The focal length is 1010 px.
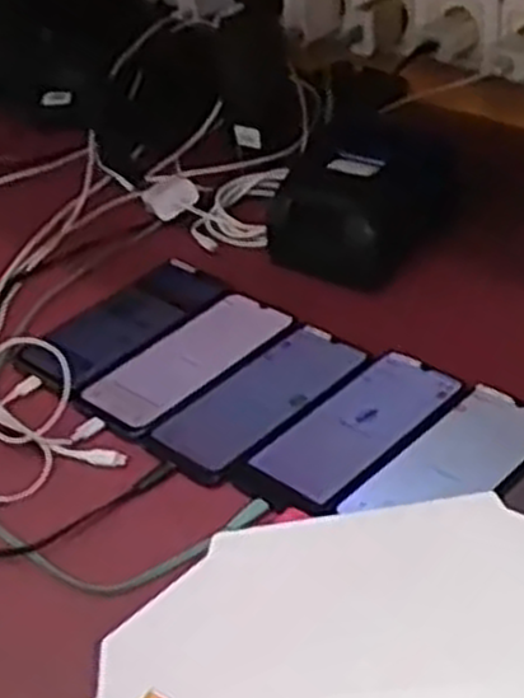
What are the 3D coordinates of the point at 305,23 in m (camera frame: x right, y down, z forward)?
(0.046, -0.324, 1.041)

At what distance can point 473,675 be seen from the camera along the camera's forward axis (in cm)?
47.5

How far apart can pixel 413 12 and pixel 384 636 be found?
678mm

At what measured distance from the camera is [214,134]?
1077 millimetres

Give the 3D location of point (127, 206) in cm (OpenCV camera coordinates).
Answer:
(-12.7, -13.5, 100.1)

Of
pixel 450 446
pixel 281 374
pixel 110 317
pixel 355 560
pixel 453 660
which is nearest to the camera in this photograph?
pixel 453 660

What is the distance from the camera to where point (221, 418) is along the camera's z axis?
28.55 inches

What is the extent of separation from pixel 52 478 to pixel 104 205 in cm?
38.9

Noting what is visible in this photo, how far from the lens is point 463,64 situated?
930mm

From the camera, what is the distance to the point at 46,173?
110.4 centimetres

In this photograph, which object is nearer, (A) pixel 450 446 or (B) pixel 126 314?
(A) pixel 450 446

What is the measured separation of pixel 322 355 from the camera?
75.4 cm

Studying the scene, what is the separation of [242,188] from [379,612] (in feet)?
1.844

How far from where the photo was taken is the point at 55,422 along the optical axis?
0.713 meters

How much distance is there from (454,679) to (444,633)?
2.5 centimetres

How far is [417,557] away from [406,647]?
5.6cm

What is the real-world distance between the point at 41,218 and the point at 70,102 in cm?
18.2

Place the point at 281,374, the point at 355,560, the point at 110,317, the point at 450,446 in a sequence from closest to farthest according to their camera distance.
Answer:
the point at 355,560 < the point at 450,446 < the point at 281,374 < the point at 110,317

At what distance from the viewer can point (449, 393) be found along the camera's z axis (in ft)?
2.272

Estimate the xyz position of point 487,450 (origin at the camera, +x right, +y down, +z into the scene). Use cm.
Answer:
(14.6, 6.6, 63.8)

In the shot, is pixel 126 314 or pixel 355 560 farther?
pixel 126 314

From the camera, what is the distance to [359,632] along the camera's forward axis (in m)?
0.498

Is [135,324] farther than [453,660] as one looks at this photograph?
Yes
